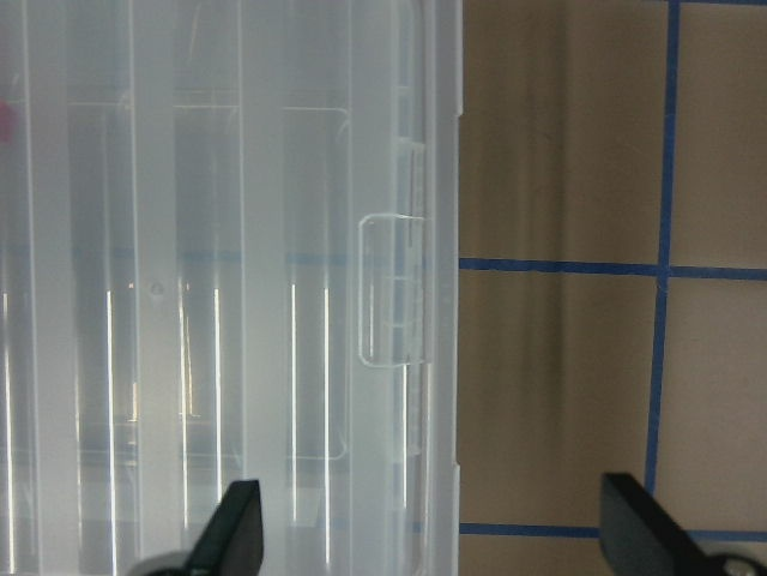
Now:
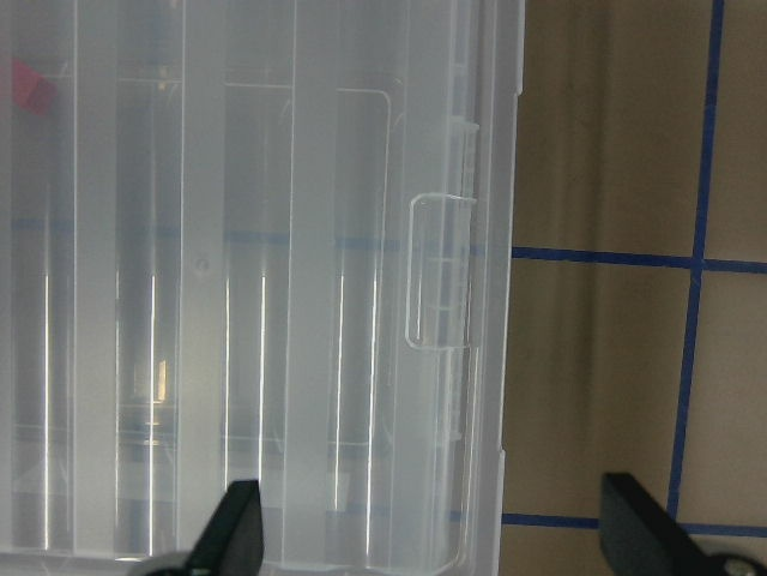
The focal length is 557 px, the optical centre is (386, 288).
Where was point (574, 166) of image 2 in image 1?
[537, 177]
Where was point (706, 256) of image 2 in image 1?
[671, 263]
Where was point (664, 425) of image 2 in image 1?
[635, 432]
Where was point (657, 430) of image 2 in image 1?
[628, 437]
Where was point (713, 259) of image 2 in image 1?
[678, 266]
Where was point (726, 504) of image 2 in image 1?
[701, 510]
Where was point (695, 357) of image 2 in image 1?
[664, 363]
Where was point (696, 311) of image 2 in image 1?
[664, 318]
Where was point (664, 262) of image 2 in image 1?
[630, 269]
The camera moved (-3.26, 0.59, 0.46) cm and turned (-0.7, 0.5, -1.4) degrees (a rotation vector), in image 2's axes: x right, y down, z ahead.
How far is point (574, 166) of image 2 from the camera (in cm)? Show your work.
Match in image 1: (537, 177)
Lens distortion: small
Without the rotation = (537, 177) rotated by (0.7, -0.5, 1.4) degrees = (535, 174)
Disparity in x = 535 - 574 = -39 px
Pixels from centre = 535 - 386 = 149 px
Depth = (focal length * move right - pixels from centre * move ahead) / disparity = (557 * (-3.26) - 149 * 0.46) / (-39) = (-1815.82 - 68.54) / (-39) = -1884.36 / (-39) = 48.3 cm
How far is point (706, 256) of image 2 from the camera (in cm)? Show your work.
Match in image 1: (671, 263)
Lens distortion: small
Without the rotation = (671, 263) rotated by (0.7, -0.5, 1.4) degrees = (666, 263)
Disparity in x = 666 - 706 = -40 px
Pixels from centre = 666 - 386 = 280 px
Depth = (focal length * move right - pixels from centre * move ahead) / disparity = (557 * (-3.26) - 280 * 0.46) / (-40) = (-1815.82 - 128.8) / (-40) = -1944.62 / (-40) = 48.6 cm
